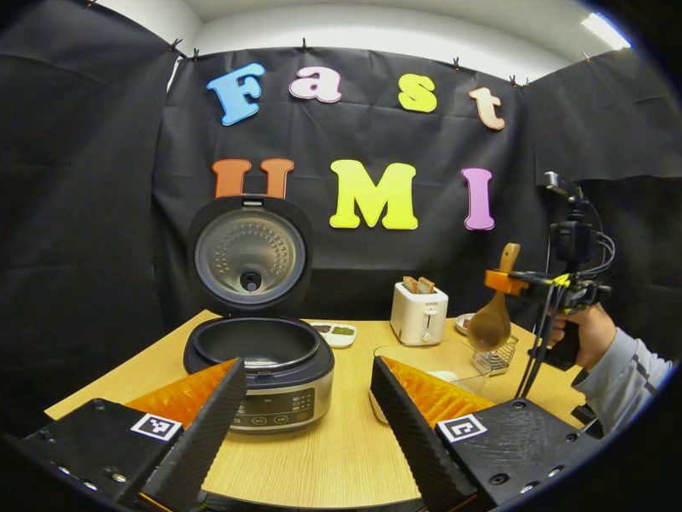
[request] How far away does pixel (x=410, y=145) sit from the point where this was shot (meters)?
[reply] 1.032 m
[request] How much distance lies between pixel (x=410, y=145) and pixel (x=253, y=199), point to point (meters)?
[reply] 0.873 m
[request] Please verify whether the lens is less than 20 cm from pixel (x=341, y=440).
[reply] No
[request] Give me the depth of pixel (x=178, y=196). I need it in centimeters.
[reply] 89.3 cm
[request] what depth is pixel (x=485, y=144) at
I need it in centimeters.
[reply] 103.7 cm
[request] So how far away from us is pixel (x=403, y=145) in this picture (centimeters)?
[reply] 102.9 cm
